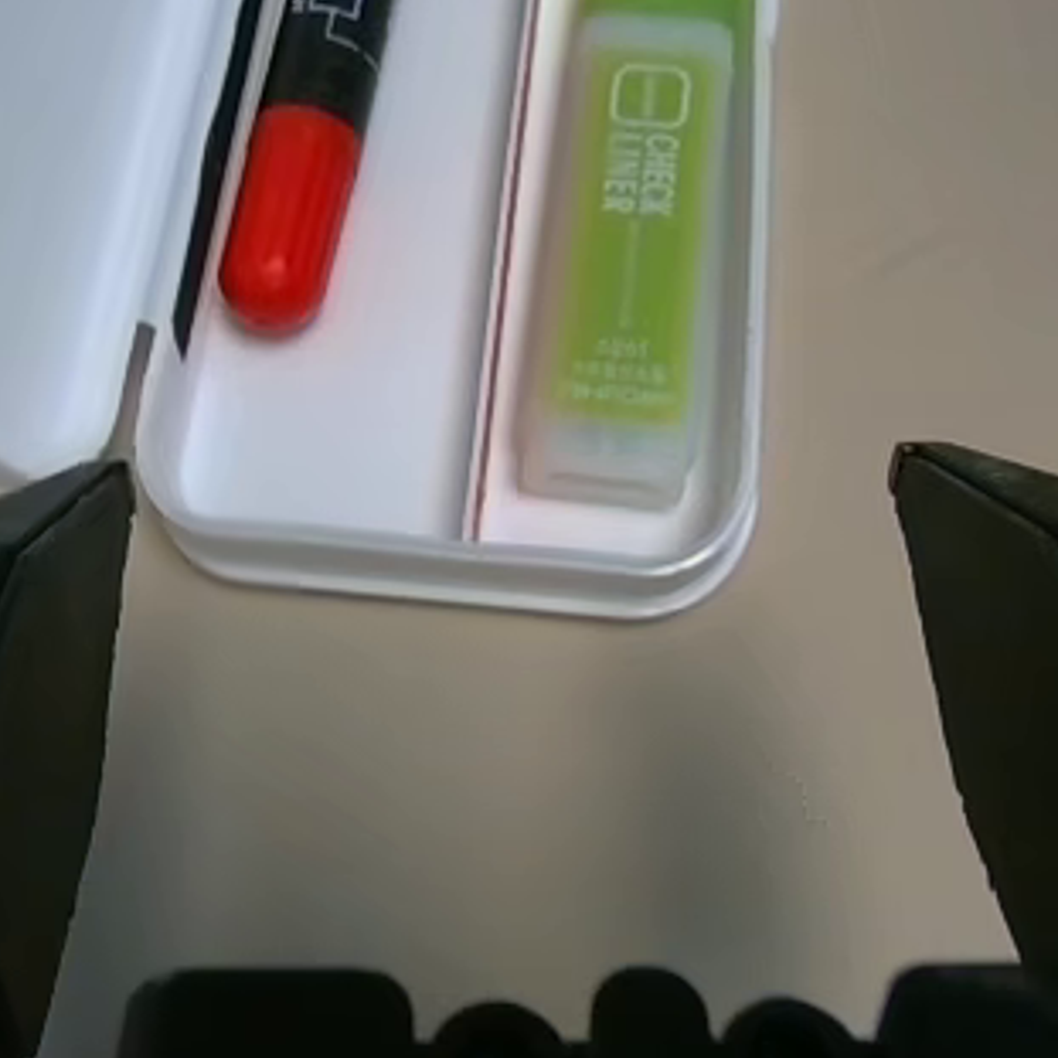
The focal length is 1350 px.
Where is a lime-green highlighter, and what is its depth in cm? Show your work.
Position in the image: (617, 396)
Endpoints: (562, 170), (720, 193)
Size in the image = sqrt((720 - 562)^2 + (193 - 170)^2) = 160 px
True size ≈ 2.4 cm
Distance = focal length * true size / size in the image = 1350 * 2.4 / 160 = 20.2 cm
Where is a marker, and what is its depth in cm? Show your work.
Position in the image: (321, 86)
Endpoints: (290, 9), (385, 32)
Size in the image = sqrt((385 - 290)^2 + (32 - 9)^2) = 98 px
True size ≈ 1.6 cm
Distance = focal length * true size / size in the image = 1350 * 1.6 / 98 = 22.0 cm
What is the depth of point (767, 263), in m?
0.21
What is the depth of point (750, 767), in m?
0.17
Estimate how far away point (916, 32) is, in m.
0.22
